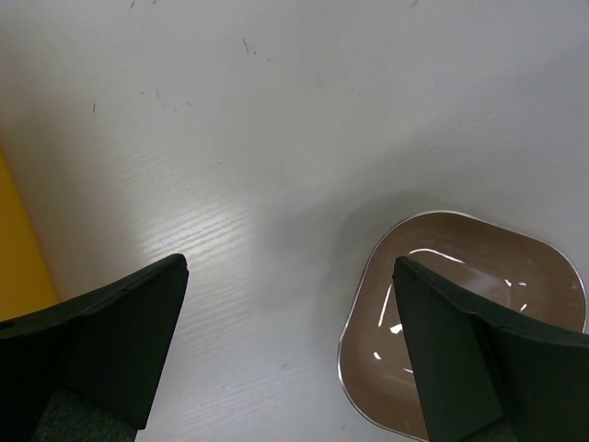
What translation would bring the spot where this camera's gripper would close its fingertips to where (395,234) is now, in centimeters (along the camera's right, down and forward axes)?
(6.6, -0.9, 8.7)

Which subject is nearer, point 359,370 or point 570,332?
point 570,332

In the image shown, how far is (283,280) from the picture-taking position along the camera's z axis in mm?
255

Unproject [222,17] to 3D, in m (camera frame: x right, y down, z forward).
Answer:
(-0.056, -0.141, 0.251)

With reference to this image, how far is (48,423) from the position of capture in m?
0.07

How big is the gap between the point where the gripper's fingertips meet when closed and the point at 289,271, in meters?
0.11

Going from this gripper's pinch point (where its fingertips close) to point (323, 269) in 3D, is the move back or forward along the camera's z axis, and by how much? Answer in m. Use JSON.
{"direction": "forward", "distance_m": 0.106}

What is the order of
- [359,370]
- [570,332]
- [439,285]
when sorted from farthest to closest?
1. [359,370]
2. [439,285]
3. [570,332]

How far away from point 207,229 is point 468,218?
17.4 cm

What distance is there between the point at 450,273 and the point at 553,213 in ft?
0.29

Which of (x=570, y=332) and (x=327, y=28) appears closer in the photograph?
(x=570, y=332)

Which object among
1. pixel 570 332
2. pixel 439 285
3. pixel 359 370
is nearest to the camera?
pixel 570 332

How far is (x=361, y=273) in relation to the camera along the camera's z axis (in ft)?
0.84

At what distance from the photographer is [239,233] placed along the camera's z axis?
254 mm

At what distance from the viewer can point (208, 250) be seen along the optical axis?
10.02 inches

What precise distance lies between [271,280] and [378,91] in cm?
15.2

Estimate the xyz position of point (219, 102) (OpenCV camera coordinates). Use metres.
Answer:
(-0.058, -0.081, 0.252)

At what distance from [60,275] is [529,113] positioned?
13.81 inches

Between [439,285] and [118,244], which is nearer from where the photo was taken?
[439,285]

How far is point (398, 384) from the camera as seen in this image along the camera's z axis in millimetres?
251

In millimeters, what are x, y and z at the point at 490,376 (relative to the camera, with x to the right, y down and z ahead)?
(38, 32, 73)

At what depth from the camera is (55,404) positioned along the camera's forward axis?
7.2 centimetres

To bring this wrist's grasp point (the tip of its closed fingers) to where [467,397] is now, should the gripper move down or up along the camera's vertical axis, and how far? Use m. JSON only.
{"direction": "down", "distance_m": 0.023}

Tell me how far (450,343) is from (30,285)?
24.9 centimetres

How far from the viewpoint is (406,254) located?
24.4cm

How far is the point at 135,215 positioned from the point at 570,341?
0.25m

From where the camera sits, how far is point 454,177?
254 millimetres
